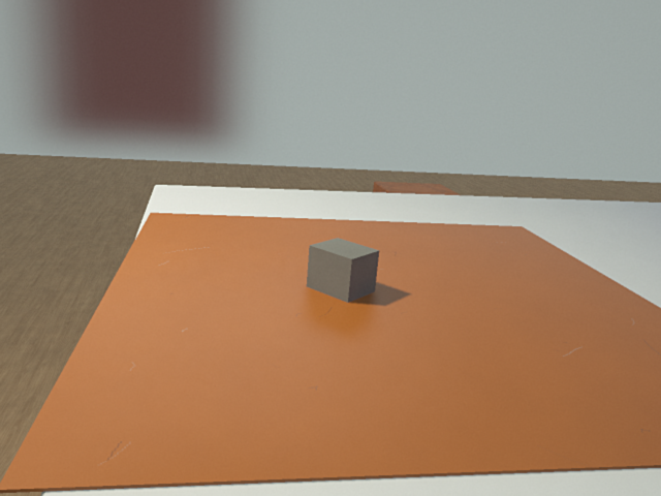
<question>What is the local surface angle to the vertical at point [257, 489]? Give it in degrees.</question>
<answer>90</answer>
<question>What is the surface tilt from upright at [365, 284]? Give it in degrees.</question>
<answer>0</answer>
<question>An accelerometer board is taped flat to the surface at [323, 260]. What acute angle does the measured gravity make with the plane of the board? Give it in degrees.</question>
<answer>0</answer>
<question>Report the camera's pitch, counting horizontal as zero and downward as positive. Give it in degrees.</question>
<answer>17</answer>
